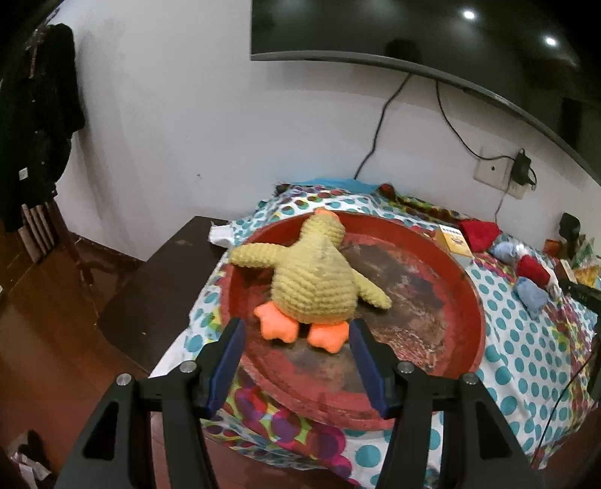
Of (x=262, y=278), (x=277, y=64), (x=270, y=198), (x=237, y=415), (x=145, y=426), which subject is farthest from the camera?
(x=270, y=198)

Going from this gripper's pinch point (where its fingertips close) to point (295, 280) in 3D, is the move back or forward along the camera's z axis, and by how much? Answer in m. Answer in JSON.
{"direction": "forward", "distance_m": 0.083}

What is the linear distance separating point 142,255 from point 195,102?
874mm

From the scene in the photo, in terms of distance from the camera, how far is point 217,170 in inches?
23.71

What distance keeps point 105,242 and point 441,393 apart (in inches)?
67.15

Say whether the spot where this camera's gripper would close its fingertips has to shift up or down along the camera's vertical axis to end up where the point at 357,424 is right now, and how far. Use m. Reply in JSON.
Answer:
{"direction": "down", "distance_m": 0.087}

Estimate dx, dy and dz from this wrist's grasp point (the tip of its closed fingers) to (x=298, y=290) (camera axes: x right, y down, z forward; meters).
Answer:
(0.002, -0.006, 0.079)

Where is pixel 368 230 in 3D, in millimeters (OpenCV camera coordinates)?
(125, -50, 384)

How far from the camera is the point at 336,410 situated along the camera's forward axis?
17.7cm

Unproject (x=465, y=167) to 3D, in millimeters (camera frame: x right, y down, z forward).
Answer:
(390, -211, 394)

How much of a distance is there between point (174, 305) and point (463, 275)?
0.534 metres

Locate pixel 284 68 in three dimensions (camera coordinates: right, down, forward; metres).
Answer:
(-0.027, -0.425, 0.384)

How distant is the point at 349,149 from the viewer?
1.541 feet

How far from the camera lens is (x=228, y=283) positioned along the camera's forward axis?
24.5 centimetres

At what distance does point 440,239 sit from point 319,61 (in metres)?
0.442

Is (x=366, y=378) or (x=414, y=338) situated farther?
(x=414, y=338)

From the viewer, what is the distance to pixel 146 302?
438 mm

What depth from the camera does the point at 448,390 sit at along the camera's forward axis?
0.202ft

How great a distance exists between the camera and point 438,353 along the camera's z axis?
217mm

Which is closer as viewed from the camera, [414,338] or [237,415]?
[237,415]

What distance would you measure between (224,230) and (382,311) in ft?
1.648

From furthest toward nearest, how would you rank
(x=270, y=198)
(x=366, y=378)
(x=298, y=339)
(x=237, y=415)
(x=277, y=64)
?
(x=270, y=198) > (x=277, y=64) > (x=298, y=339) > (x=237, y=415) > (x=366, y=378)

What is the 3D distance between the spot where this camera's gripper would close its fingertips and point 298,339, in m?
0.116

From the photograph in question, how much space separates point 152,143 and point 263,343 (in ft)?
2.461

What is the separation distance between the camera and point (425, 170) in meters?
0.438

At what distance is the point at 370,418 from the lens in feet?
0.549
